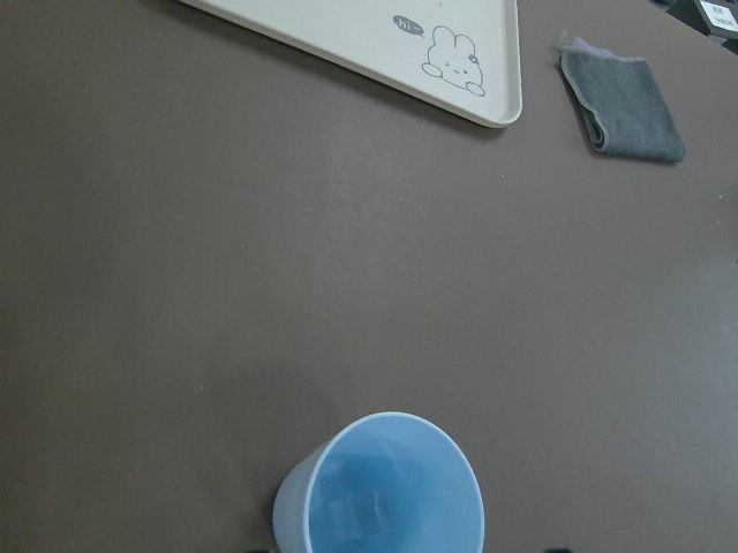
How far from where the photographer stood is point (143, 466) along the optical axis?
0.25 m

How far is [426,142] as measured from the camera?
1.305 ft

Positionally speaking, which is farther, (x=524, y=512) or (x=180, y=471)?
(x=524, y=512)

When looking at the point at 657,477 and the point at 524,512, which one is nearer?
the point at 524,512

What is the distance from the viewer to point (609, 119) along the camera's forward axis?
0.49 meters

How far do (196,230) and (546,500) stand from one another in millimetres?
263

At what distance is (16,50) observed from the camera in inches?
11.51

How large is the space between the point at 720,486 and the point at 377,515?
0.29 metres

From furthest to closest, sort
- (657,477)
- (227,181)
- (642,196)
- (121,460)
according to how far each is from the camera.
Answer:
(642,196)
(657,477)
(227,181)
(121,460)

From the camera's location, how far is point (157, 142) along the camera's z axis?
1.009 ft

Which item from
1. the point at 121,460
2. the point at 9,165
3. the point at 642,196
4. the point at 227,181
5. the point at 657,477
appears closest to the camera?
the point at 121,460

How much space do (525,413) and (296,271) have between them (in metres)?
0.17

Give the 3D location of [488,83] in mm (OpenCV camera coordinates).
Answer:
(100, -165, 452)

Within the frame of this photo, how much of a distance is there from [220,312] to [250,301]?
0.058 ft

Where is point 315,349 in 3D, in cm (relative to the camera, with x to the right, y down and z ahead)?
(-3.0, 3.9, 30.2)

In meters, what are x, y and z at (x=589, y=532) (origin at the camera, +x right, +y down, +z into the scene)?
(0.137, 0.157, 0.332)

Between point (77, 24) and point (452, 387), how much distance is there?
12.23 inches

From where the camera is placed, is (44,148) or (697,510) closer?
(44,148)

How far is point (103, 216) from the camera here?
28.0 centimetres

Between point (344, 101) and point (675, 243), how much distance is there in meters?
0.33

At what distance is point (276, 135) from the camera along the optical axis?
34.4 centimetres

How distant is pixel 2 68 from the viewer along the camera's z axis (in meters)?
0.28

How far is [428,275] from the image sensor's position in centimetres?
35.4
